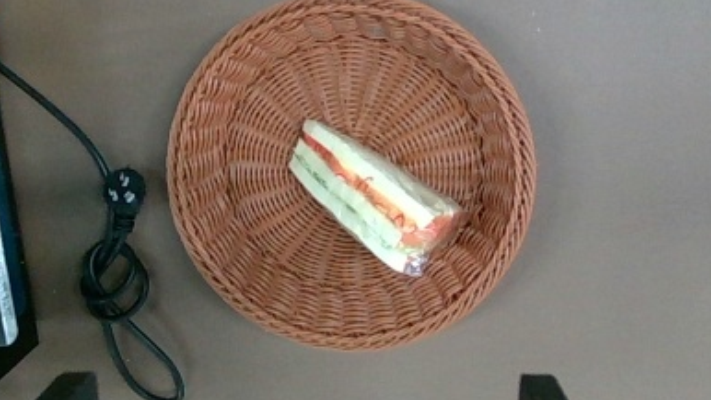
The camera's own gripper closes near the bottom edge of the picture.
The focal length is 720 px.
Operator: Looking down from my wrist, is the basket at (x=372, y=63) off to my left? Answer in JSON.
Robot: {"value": false}
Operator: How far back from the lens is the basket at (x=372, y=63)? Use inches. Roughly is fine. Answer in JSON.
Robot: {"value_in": 23}
